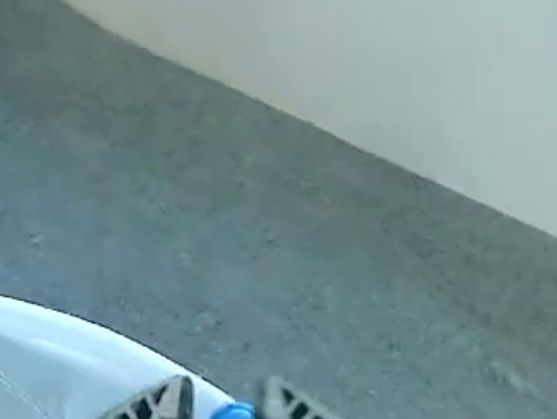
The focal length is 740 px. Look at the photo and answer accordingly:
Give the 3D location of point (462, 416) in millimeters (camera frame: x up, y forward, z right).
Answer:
(-112, 398, 99)

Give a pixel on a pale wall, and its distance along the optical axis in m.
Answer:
(442, 25), 0.475 m

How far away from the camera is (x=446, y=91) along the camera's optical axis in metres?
0.501

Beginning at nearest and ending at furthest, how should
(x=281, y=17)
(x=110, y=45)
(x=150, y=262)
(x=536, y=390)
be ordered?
(x=536, y=390) < (x=150, y=262) < (x=281, y=17) < (x=110, y=45)

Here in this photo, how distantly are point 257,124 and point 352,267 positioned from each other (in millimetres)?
162

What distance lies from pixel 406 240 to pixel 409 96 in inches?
3.97

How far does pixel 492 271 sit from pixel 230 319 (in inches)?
6.80

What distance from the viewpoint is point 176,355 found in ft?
1.373

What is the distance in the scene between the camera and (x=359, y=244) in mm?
493

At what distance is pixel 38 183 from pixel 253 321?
0.643 feet

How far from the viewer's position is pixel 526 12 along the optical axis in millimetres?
438

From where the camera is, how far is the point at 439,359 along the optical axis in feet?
1.401

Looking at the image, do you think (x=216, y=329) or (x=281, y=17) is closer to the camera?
(x=216, y=329)

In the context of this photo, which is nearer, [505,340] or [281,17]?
[505,340]

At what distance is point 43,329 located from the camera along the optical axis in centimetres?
19.8

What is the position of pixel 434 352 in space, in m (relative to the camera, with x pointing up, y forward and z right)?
(-0.083, 0.430, 0.091)

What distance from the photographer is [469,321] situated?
1.476 feet

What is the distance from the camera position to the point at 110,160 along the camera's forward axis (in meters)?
0.545
